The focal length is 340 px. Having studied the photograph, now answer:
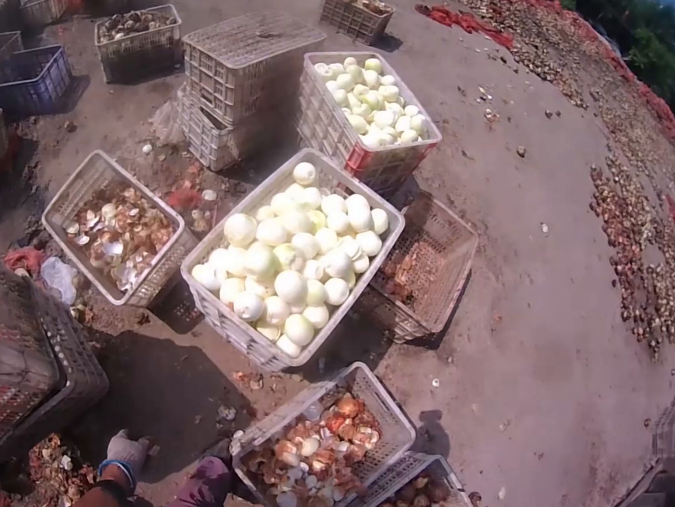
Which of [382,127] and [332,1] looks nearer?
[382,127]

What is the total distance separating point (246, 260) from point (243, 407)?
71.1cm

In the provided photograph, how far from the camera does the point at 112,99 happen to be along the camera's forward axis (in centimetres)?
143.4

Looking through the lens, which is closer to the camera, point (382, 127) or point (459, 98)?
point (382, 127)

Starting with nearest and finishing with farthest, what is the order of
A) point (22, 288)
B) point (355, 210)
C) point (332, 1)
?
point (22, 288) → point (355, 210) → point (332, 1)

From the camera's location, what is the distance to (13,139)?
3.756 feet

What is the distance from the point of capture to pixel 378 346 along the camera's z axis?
1352mm

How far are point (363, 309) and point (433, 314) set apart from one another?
280mm

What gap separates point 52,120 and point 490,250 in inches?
102.01

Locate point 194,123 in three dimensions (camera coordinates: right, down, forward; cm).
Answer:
(-58.5, -55.3, 126.7)

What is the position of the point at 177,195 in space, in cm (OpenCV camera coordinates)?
(-67.9, -25.6, 133.6)

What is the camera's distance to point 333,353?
1259 millimetres

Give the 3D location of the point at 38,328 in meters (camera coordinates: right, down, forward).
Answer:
(-0.637, 0.158, 0.511)

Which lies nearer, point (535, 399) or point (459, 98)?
point (535, 399)

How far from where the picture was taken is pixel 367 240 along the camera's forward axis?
877mm

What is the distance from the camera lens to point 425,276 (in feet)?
5.151

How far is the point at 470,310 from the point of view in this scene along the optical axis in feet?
5.203

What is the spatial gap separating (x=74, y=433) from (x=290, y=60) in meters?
1.688

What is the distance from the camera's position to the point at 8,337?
0.391 m

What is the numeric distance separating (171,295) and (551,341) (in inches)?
80.47

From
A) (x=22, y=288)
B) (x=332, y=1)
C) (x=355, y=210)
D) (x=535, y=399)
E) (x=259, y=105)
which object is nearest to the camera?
(x=22, y=288)

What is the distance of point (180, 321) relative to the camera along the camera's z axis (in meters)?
1.162

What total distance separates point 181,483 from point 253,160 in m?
1.396
